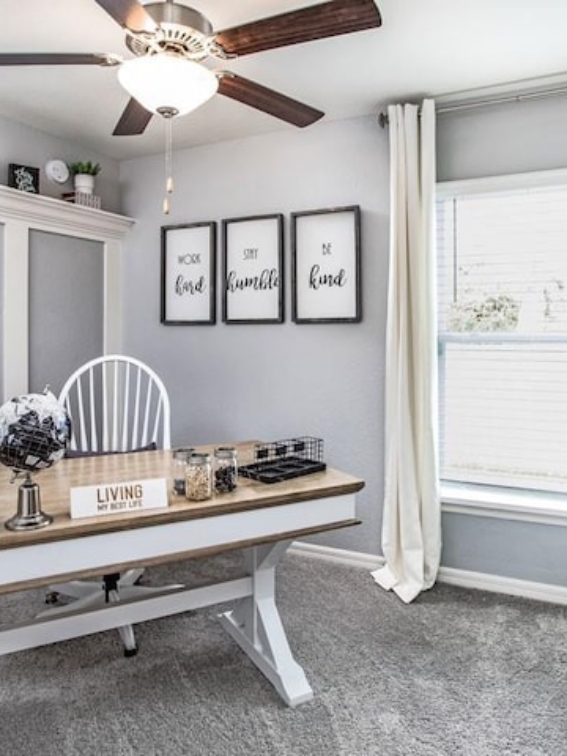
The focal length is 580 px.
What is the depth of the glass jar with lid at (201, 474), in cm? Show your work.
Edge pixels: (199, 452), (199, 501)
Actual size ≈ 14.2 cm
Size in the image = 501 - 452 = 49 px
Distance = focal length · actual size / size in the image = 580 · 14.2 / 49 = 168.1 cm
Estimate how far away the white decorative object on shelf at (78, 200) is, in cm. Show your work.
Edge pixels: (62, 194), (101, 203)
Actual size ≈ 23.6 cm
Size in the image = √((101 - 62)² + (203 - 194)²) = 40 px
Distance = focal length · actual size / size in the image = 580 · 23.6 / 40 = 342.2 cm
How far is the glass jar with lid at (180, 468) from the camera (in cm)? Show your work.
Edge pixels: (185, 447), (176, 494)
Actual size ≈ 14.9 cm
Size in the image = √((185 - 176)² + (494 - 447)²) = 48 px
Distance = focal length · actual size / size in the image = 580 · 14.9 / 48 = 180.0 cm
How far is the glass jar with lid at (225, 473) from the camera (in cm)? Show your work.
Edge pixels: (224, 446), (226, 493)
Actual size ≈ 14.1 cm
Size in the image = √((226 - 224)² + (493 - 446)²) = 47 px
Distance = focal length · actual size / size in the image = 580 · 14.1 / 47 = 174.0 cm
